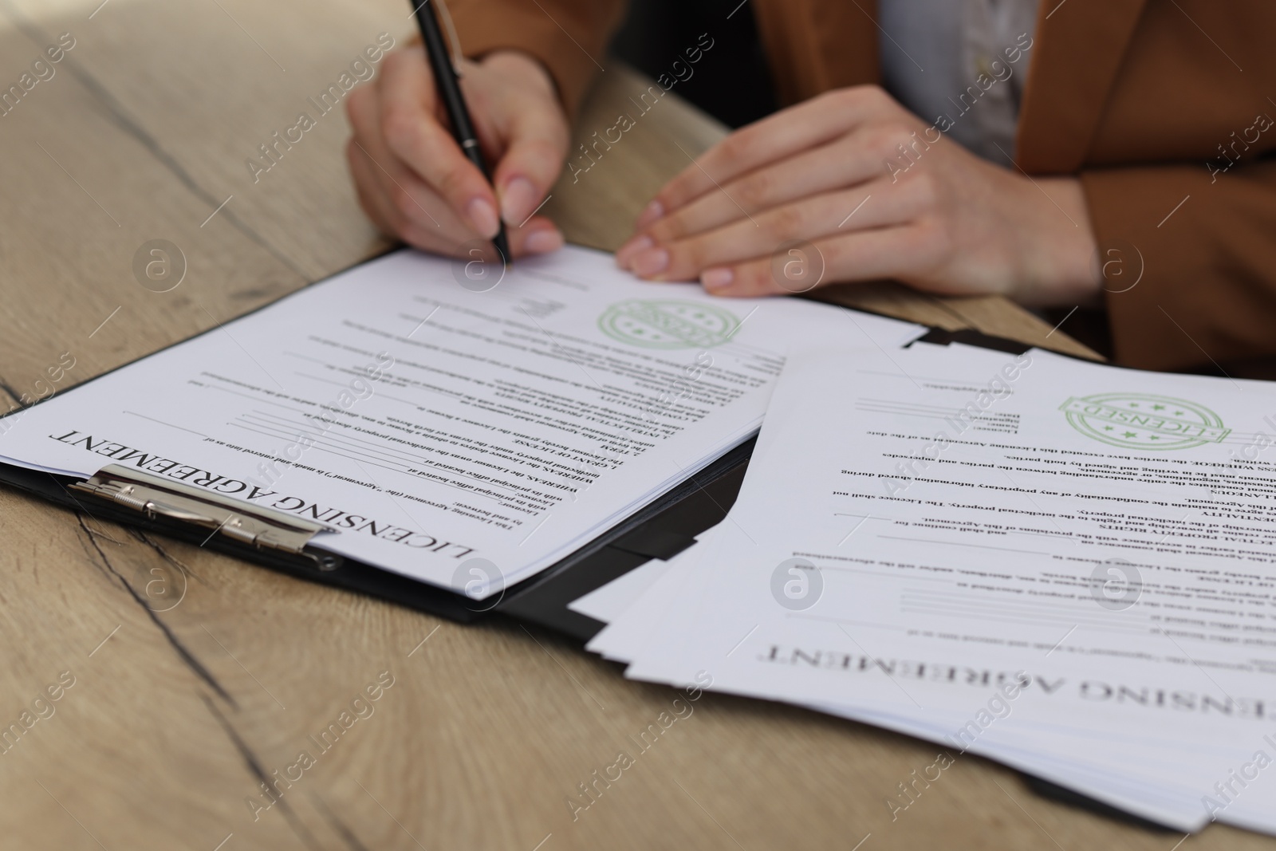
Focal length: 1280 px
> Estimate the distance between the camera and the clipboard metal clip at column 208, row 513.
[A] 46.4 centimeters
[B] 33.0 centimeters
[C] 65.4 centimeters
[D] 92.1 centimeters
A
